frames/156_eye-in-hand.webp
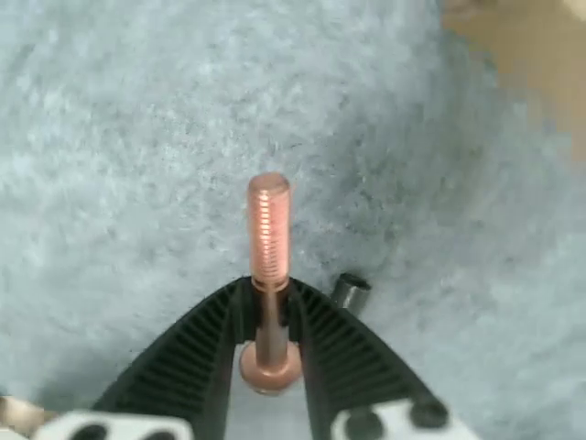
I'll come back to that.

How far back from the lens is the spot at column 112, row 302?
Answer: 20.1 centimetres
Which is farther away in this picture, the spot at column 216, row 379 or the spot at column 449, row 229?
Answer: The spot at column 449, row 229
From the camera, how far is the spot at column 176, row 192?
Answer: 17.7 centimetres
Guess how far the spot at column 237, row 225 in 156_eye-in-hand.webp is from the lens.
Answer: 18.5 centimetres
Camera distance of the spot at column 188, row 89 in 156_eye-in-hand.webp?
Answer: 15.7 centimetres
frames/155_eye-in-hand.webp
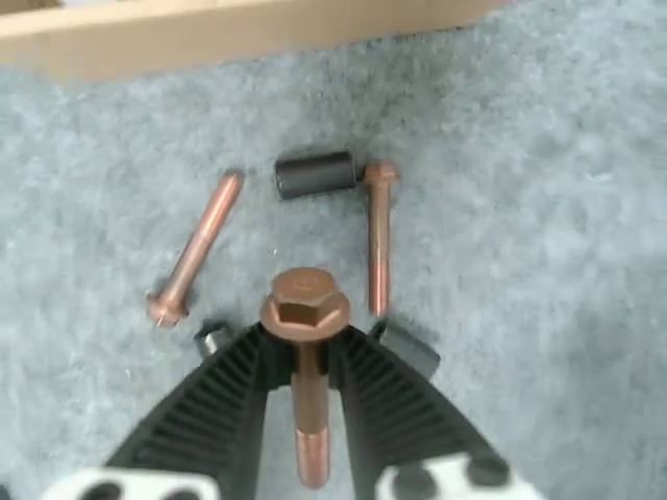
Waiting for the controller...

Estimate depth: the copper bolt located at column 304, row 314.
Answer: 11.2 centimetres
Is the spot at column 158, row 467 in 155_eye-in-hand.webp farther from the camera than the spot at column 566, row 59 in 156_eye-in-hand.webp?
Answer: No
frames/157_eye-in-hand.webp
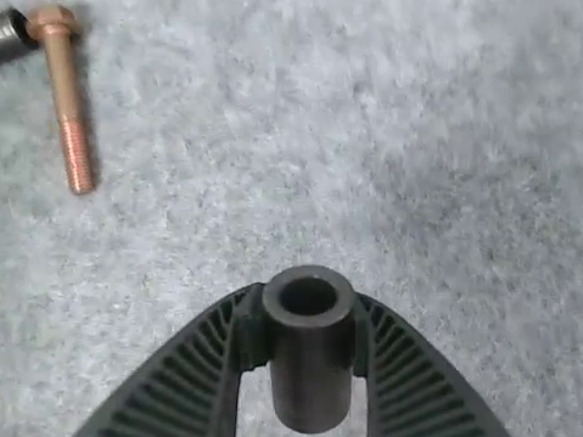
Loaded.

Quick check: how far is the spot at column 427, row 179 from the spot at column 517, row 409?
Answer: 8.6 centimetres
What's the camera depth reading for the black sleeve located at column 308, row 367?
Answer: 11.9 centimetres
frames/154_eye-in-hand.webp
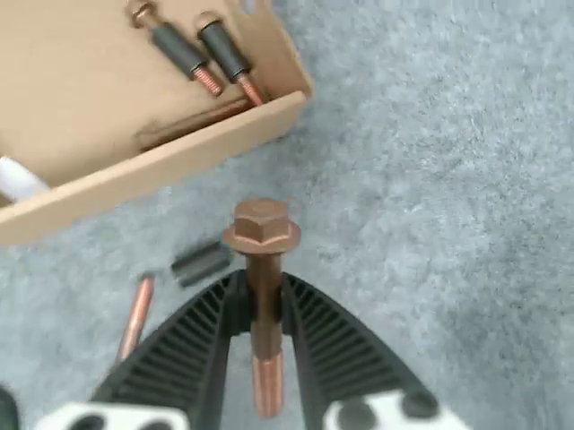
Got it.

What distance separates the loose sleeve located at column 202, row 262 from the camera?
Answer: 23.0 centimetres
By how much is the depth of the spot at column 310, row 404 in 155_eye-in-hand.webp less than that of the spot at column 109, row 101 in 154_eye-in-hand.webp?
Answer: 8.7 centimetres
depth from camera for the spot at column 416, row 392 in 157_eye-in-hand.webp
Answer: 9.6 centimetres
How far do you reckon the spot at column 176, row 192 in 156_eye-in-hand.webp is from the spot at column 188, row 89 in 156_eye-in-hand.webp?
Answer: 4.3 centimetres
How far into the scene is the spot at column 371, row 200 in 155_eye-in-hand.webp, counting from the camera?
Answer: 19.9 centimetres
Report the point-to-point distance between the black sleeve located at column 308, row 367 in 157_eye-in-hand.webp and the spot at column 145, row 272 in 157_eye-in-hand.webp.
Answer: 11.4 centimetres
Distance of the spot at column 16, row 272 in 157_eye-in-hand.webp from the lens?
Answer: 22.4 centimetres
